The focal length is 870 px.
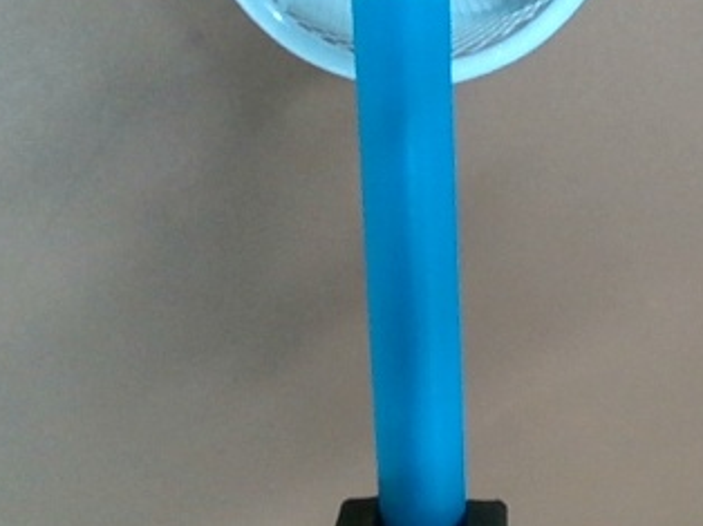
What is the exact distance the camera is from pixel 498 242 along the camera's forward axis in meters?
0.323

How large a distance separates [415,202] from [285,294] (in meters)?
0.211

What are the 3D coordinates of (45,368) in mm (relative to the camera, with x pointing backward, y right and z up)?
(-367, -120, -42)

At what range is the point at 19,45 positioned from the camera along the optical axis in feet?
0.976

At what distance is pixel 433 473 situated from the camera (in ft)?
0.473

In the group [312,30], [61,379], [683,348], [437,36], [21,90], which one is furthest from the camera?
[61,379]

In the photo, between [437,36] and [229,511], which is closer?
[437,36]

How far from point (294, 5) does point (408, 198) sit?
0.284ft

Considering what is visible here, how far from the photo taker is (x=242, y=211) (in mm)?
324

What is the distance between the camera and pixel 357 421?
372 millimetres

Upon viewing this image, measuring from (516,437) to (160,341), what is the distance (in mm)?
153

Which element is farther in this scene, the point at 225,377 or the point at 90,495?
the point at 90,495

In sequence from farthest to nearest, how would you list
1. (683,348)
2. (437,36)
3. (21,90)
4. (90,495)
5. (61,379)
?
(90,495) > (61,379) > (683,348) > (21,90) > (437,36)

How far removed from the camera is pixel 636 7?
0.273m

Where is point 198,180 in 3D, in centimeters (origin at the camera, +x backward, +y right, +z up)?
(-31.8, -5.3, 3.0)

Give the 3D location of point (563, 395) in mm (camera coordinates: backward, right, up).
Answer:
(-359, 89, -56)

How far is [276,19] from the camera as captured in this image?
0.623ft

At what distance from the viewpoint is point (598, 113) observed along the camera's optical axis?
294mm

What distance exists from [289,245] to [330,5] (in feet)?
0.406

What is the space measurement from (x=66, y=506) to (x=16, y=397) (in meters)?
0.063

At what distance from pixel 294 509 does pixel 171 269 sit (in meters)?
0.132

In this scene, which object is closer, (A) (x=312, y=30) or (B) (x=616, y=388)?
(A) (x=312, y=30)

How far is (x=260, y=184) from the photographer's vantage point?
1.041 feet
